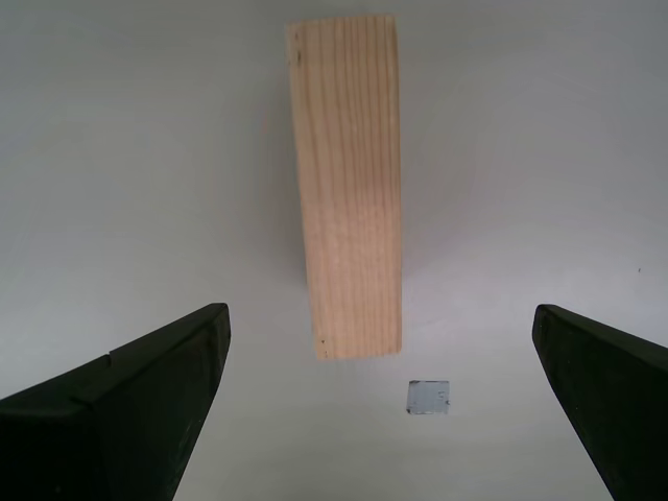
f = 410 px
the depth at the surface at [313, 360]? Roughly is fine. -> 9 inches
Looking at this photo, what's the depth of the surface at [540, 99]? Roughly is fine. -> 8 inches
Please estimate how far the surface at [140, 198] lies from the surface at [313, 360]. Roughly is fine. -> 5 inches
